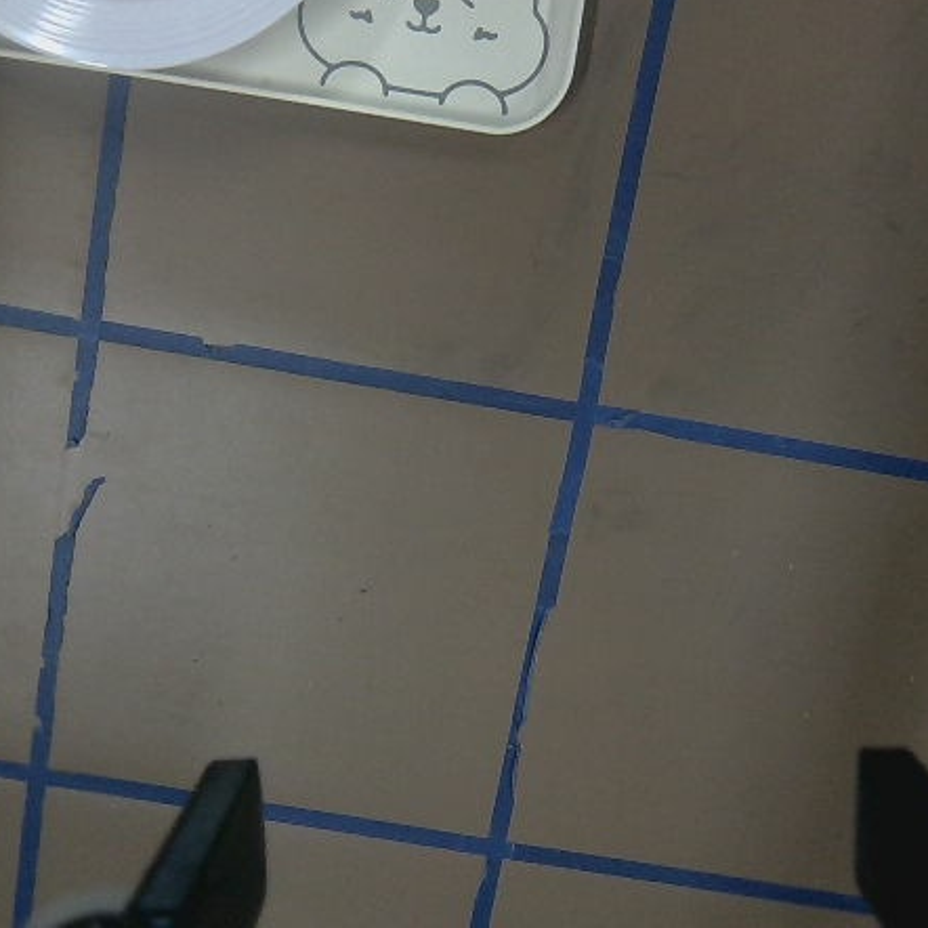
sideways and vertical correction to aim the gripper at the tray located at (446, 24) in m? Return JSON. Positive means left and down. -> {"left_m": 0.029, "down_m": -0.208}
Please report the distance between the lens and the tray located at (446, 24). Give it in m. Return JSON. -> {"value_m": 0.449}
